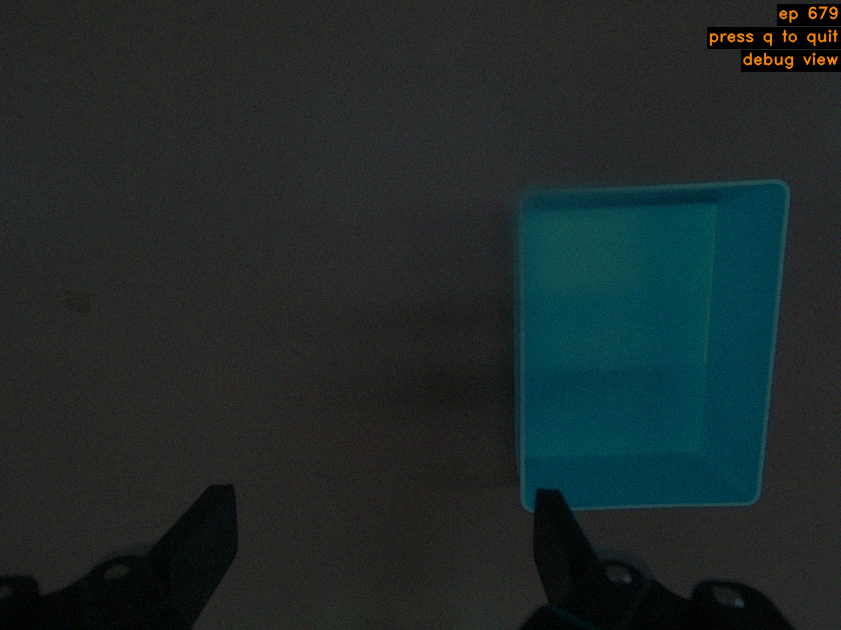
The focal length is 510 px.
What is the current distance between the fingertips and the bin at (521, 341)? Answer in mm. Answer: 340
